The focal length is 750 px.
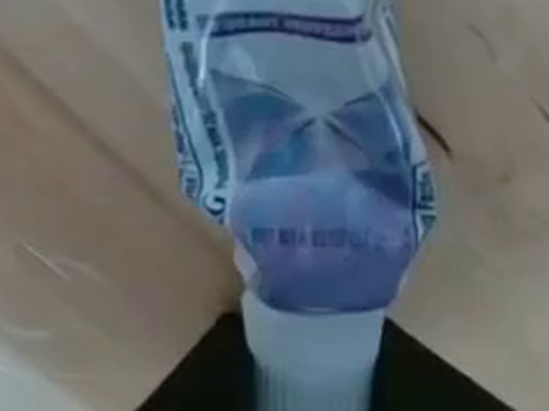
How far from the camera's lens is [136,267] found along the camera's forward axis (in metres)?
0.093

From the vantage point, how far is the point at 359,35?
7.3cm

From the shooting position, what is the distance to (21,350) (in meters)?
0.098

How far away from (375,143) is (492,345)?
0.043 metres

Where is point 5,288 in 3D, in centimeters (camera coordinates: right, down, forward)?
(-3.4, 1.1, 9.3)

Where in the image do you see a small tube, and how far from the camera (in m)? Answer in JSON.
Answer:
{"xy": [292, 79], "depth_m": 0.074}

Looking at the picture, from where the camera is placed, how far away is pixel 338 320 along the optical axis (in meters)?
0.084

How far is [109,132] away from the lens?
8.4 cm

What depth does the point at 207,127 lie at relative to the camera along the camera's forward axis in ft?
0.250

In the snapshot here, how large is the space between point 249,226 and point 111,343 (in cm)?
3.2

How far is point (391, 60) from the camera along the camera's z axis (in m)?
0.075

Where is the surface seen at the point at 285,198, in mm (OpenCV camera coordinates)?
(1, -1, 77)

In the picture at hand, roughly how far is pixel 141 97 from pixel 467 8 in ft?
0.119

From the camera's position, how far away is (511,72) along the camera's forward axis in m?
0.085
